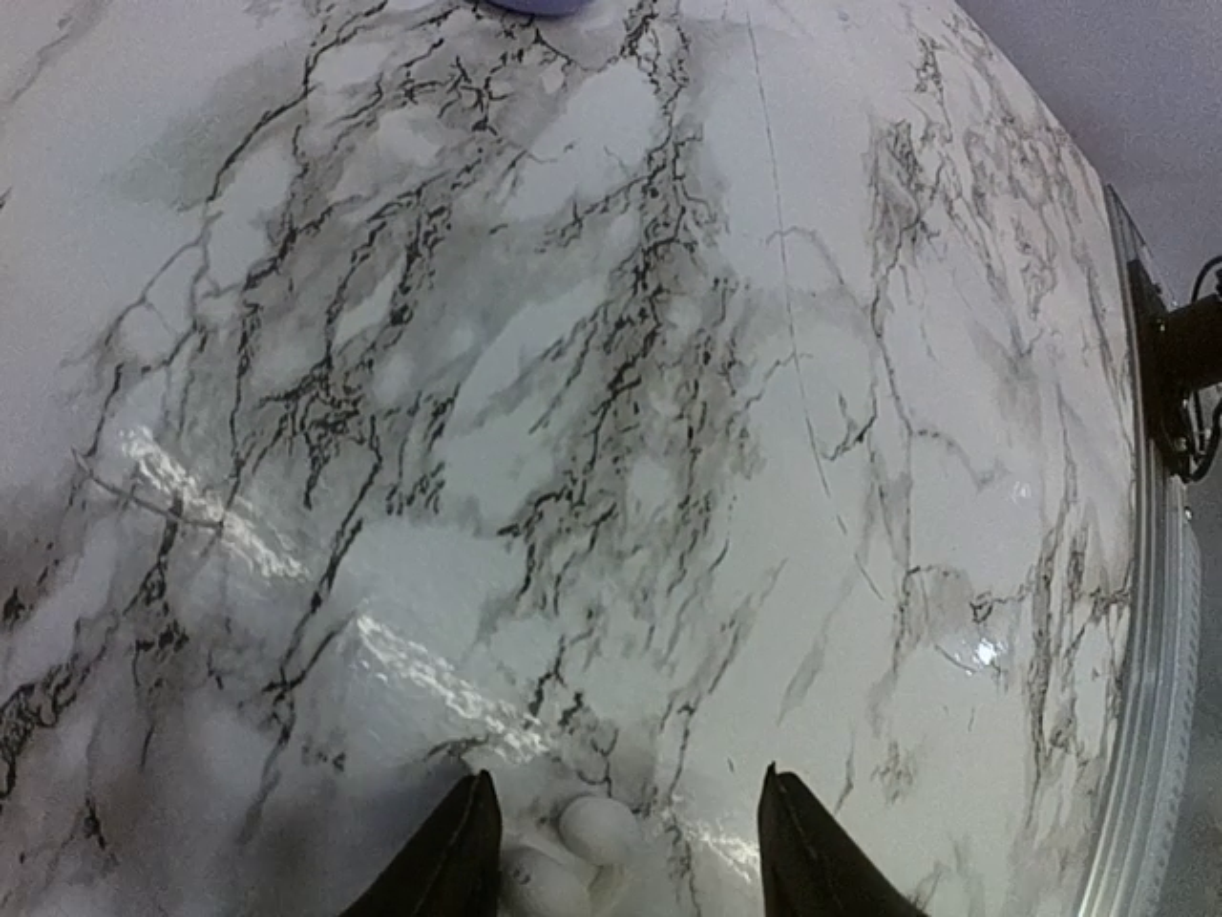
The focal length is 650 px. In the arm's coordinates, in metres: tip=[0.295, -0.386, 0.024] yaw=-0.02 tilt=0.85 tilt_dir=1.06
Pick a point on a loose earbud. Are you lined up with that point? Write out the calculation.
Loose earbud: pixel (598, 833)
Where the gripper would land if lowered vertically: (592, 792)
Offset right in the image ≈ 0.000 m
Offset up in the image ≈ -0.008 m
Image right, in the arm's axes = (cos(yaw), sin(yaw)) = (cos(-0.02), sin(-0.02)) = (1.000, -0.020)
Image up, in the arm's axes = (-sin(yaw), cos(yaw)) = (0.020, 1.000)
Move = offset right × image right + offset up × image up = 0.000 × (1.000, -0.020) + (-0.008) × (0.020, 1.000) = (0.000, -0.008) m
Target = tip + move = (0.295, -0.386) + (0.000, -0.008) = (0.295, -0.394) m
Distance to move = √(0.000² + (-0.008)²) = 0.008 m
Lined up (within 0.02 m)? 0.008 < 0.02, so yes
